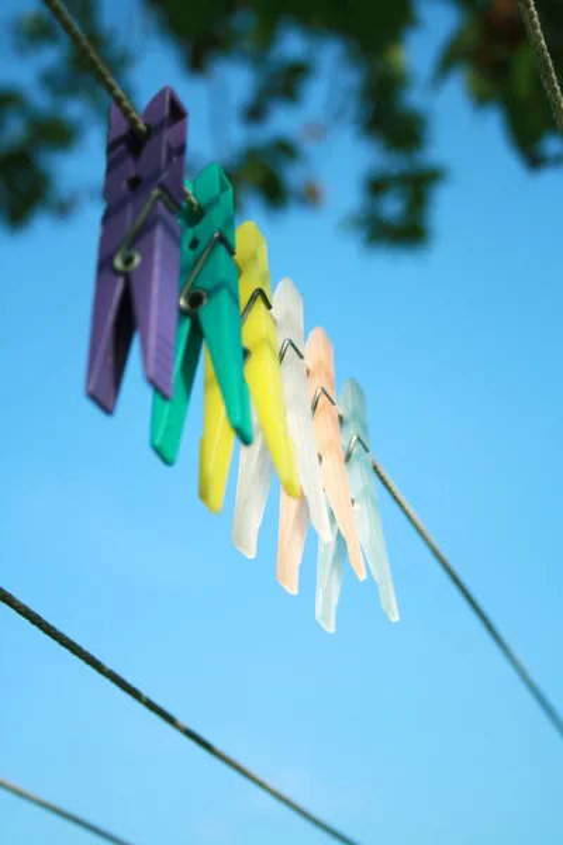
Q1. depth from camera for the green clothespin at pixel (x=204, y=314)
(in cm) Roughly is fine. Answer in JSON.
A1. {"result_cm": 32}

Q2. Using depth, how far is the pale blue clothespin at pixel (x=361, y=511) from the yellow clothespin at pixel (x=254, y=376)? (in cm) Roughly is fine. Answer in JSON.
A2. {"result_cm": 9}

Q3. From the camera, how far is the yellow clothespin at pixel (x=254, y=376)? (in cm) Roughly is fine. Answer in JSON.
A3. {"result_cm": 35}

